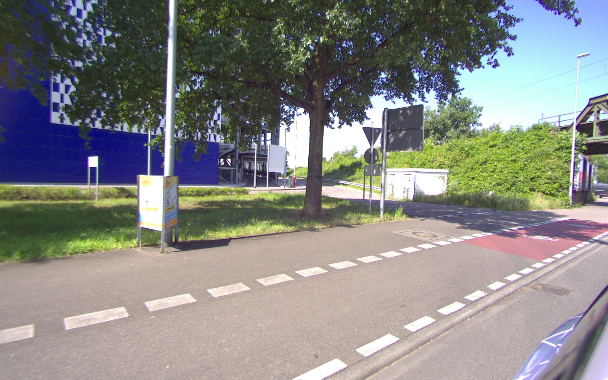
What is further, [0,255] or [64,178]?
[64,178]

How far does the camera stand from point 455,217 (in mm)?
12447

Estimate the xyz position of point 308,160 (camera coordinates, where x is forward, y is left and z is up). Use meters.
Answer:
(11.36, -0.32, 0.89)

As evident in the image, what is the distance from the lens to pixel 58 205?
1217 cm

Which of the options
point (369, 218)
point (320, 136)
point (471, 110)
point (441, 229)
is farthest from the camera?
point (471, 110)

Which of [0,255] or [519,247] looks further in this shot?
[519,247]

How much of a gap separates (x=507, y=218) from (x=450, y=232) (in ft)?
19.6

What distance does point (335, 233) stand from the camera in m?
7.74

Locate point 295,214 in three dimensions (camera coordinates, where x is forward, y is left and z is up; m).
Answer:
(11.28, 0.16, -0.98)

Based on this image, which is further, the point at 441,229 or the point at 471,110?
the point at 471,110

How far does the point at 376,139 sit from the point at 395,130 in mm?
1189

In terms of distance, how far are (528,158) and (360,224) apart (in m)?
23.0

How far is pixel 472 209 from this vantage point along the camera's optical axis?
16400 millimetres

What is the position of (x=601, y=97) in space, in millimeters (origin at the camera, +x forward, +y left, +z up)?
(24419, -23418, 6676)

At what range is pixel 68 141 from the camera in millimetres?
25480

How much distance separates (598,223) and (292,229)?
13.9 metres

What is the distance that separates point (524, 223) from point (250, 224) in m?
10.2

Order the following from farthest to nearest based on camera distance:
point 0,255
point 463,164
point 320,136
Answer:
point 463,164
point 320,136
point 0,255

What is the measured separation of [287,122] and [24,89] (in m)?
11.3

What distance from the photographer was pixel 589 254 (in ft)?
23.8

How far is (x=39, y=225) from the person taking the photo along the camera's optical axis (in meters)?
8.28

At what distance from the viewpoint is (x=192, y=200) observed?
53.6ft

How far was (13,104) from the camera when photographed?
23.1m
